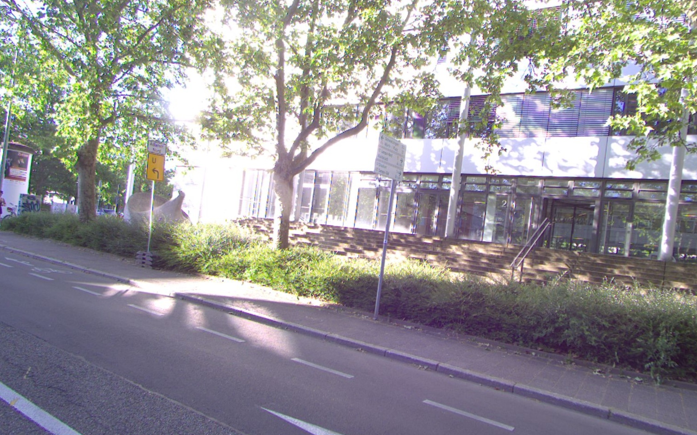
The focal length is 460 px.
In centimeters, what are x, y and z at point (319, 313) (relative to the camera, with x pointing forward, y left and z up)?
(930, 58, -189)

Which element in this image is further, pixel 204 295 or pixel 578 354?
pixel 204 295

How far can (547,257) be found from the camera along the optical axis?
1523 cm

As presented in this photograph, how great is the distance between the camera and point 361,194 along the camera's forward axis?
26.3m

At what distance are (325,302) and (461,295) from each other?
3113mm

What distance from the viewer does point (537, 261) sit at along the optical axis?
15.0m

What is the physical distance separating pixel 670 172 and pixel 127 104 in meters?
23.0

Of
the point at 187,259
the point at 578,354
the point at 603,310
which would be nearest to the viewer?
the point at 578,354

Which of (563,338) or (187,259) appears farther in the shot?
(187,259)

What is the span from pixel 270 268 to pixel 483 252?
8.53 meters

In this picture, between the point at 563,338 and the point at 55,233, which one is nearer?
the point at 563,338

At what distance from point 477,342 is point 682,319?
3.16 meters

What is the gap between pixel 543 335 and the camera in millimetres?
7386

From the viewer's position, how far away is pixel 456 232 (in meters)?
22.3

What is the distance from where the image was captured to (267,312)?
8870mm

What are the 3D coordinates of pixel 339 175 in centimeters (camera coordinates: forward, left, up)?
(3267, 56, 279)

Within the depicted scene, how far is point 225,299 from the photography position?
9724 millimetres

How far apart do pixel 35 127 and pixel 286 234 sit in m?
43.0

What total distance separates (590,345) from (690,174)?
45.7ft

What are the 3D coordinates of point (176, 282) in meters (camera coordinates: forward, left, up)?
(11.40, 4.19, -1.54)

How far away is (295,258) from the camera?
11.7 metres

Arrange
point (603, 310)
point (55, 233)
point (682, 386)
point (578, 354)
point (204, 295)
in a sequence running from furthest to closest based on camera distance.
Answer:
1. point (55, 233)
2. point (204, 295)
3. point (603, 310)
4. point (578, 354)
5. point (682, 386)

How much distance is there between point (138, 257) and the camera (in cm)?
1462
